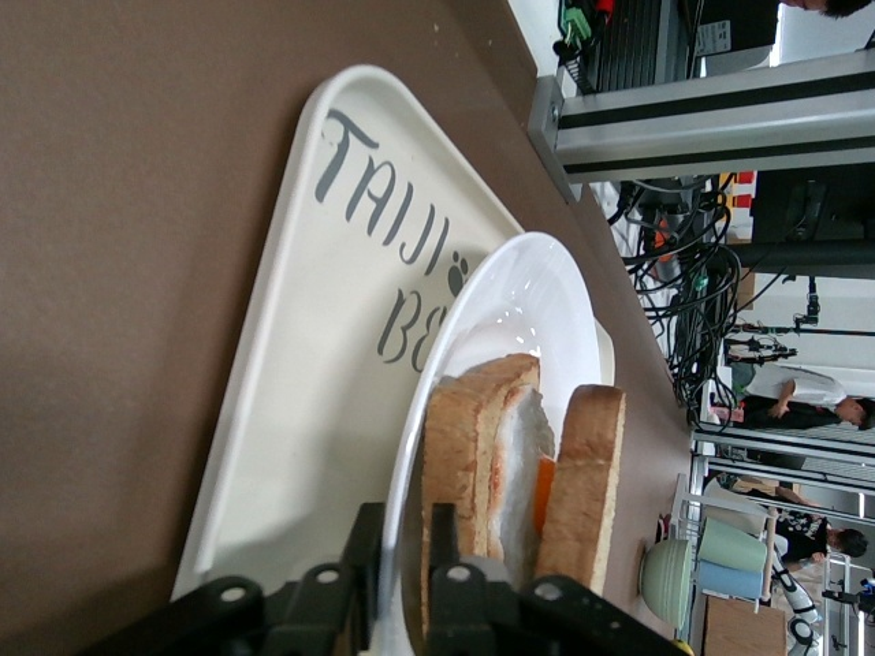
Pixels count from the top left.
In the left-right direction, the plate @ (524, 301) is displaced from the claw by 5 cm right.
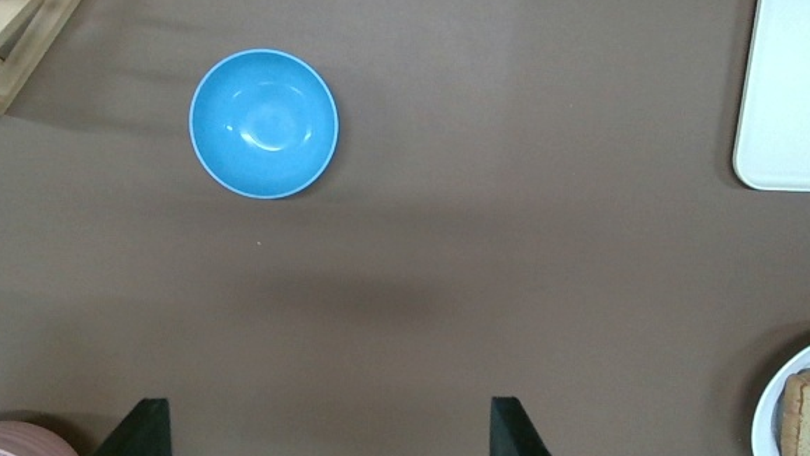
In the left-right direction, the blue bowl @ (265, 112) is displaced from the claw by 9 cm left.
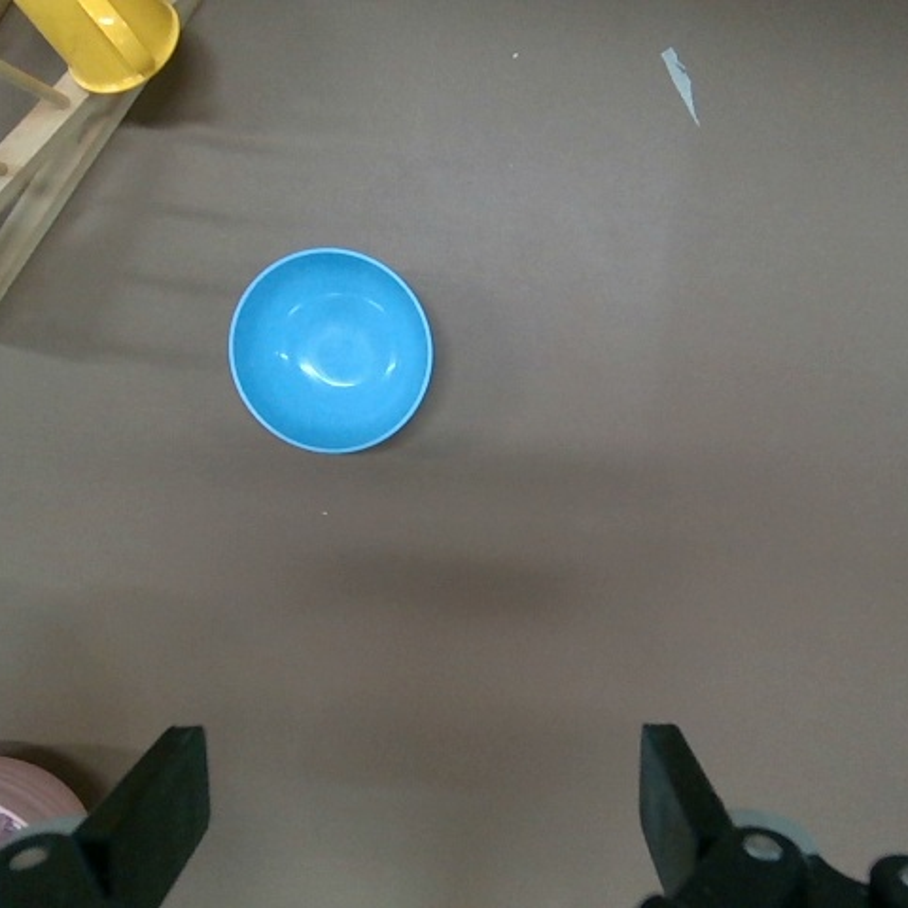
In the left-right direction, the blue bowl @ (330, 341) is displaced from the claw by 9 cm left.
